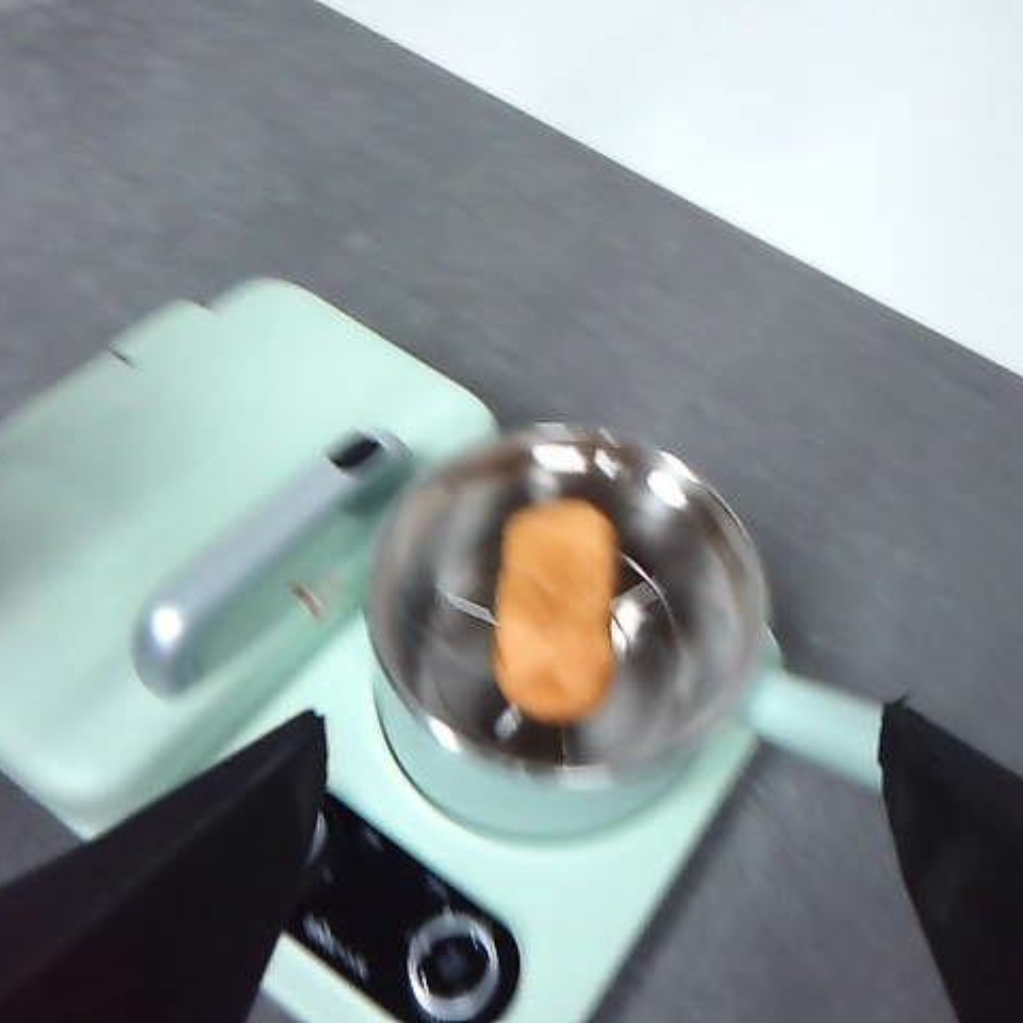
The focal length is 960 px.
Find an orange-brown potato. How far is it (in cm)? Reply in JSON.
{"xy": [559, 548], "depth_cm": 37.9}
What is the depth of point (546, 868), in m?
0.394
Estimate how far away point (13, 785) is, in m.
0.435
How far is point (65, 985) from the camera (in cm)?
7.2
